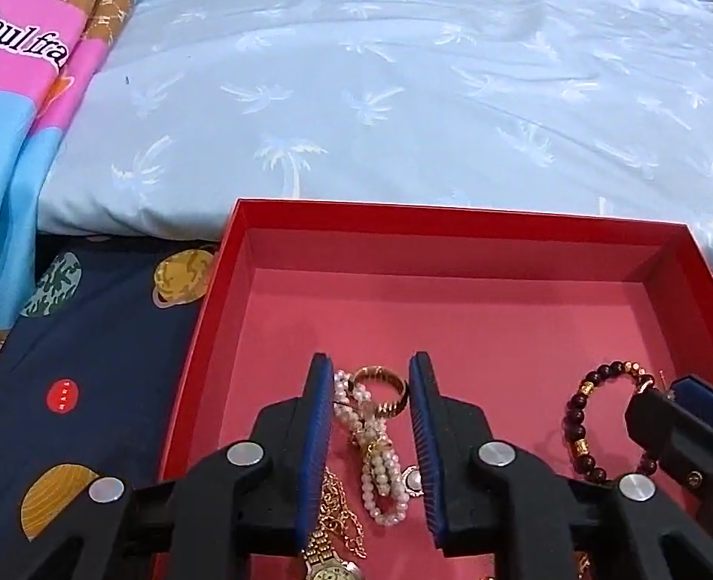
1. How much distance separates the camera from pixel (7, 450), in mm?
174 mm
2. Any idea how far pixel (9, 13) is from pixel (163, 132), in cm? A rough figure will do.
21 cm
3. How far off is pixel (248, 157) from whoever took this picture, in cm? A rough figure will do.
25 cm
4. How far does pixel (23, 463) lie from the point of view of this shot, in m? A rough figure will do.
0.17 m
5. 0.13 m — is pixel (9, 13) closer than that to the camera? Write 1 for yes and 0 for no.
0
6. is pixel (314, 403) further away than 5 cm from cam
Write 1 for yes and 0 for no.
1
